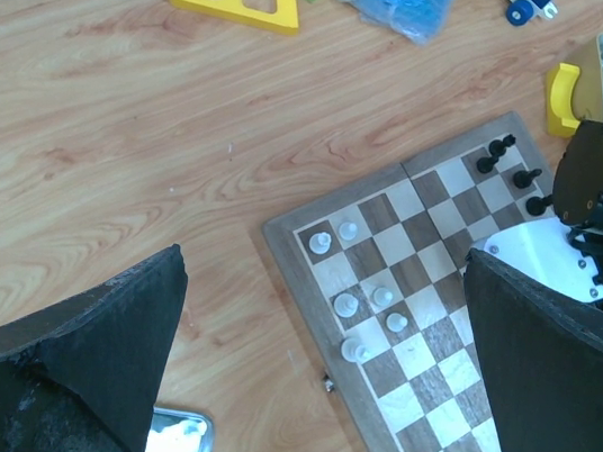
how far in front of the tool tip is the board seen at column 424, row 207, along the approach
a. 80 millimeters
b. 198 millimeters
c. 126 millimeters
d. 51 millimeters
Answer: b. 198 millimeters
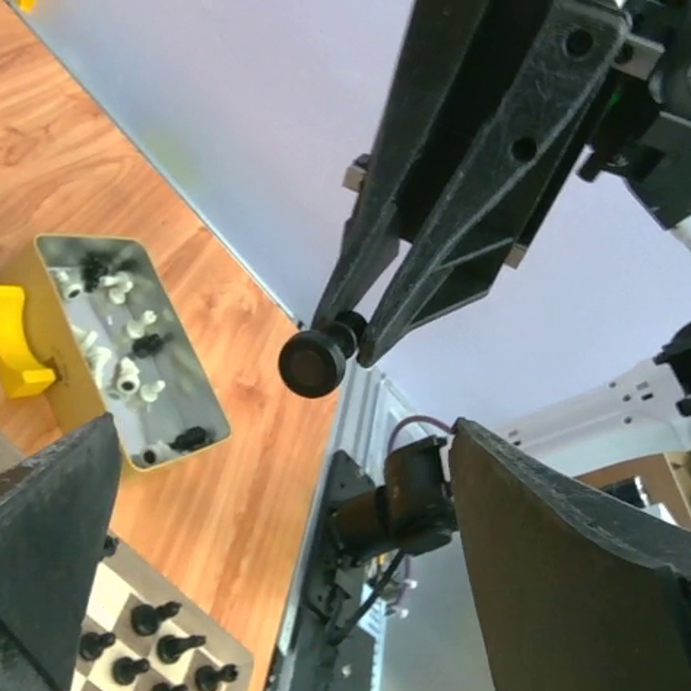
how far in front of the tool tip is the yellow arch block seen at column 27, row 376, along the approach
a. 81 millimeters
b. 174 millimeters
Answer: b. 174 millimeters
